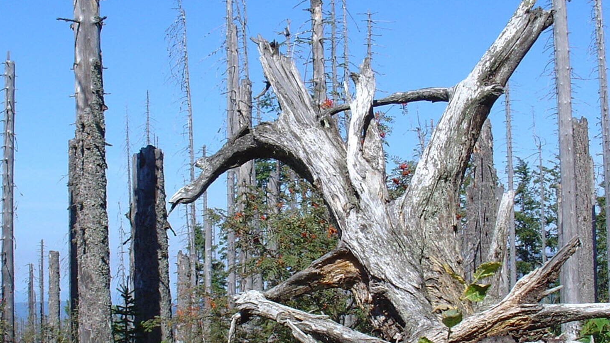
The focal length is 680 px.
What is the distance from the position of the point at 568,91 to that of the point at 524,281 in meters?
13.0

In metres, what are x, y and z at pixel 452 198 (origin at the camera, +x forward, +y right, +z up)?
(6.06, 1.30, -0.23)

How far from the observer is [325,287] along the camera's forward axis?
642cm

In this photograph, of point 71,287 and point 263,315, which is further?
point 71,287

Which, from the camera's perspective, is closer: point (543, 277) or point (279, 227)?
point (543, 277)

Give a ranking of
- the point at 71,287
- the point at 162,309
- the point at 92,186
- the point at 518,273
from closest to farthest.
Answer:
the point at 92,186, the point at 162,309, the point at 71,287, the point at 518,273

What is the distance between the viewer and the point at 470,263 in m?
6.83

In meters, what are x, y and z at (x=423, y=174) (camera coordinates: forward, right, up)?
(6.05, 1.04, -0.02)

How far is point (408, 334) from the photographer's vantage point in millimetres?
5092

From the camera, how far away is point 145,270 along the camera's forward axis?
10520 mm

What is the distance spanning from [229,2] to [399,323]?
54.1 feet

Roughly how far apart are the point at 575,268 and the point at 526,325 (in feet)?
42.1

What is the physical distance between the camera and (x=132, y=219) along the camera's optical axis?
35.0 feet

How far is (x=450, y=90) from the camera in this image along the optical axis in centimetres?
650

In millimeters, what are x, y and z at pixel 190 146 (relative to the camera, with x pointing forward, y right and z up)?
(28681, -4831, 1051)

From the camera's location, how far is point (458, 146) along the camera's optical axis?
240 inches

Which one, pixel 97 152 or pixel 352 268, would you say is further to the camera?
pixel 97 152

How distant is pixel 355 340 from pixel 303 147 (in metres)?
2.02

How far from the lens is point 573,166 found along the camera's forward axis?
53.3ft

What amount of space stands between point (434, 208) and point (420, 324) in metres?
1.18

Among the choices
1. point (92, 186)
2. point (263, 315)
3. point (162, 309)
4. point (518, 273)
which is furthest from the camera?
point (518, 273)

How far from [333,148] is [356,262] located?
1132 millimetres

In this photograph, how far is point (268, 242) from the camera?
12.2m
